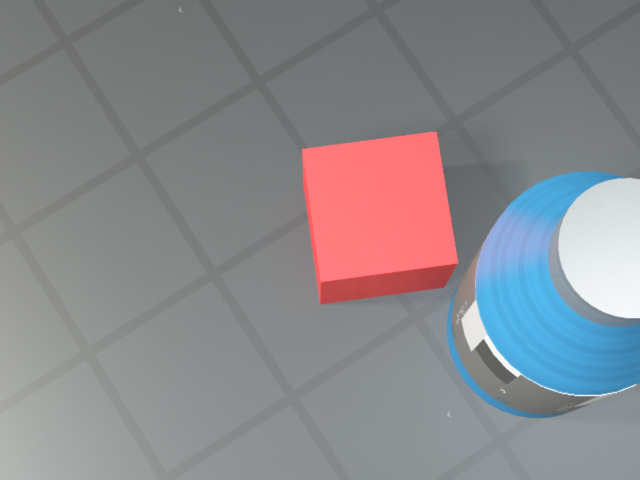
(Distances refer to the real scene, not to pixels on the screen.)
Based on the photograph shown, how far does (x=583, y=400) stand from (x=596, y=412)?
6.1 centimetres

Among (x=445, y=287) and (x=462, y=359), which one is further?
(x=445, y=287)

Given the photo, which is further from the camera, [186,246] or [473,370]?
[186,246]

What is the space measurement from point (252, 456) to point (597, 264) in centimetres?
14.7

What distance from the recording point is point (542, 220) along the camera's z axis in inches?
11.49

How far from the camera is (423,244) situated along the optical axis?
0.352m

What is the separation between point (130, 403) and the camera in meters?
0.381

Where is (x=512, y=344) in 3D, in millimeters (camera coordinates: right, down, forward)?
(45, 24, 299)

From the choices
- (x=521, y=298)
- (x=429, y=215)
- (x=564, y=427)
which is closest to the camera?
(x=521, y=298)

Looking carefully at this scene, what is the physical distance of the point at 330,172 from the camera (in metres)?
0.357

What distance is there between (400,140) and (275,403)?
0.286ft

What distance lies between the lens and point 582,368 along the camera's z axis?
0.961 ft

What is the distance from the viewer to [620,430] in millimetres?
380

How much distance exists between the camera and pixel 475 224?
39.3 cm

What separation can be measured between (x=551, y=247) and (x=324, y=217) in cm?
9.1

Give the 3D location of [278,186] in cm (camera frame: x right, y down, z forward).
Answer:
(-1.3, -1.6, 39.5)

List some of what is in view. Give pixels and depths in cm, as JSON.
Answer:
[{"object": "block", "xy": [378, 217], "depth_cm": 35.4}]

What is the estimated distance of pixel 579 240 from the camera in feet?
0.882
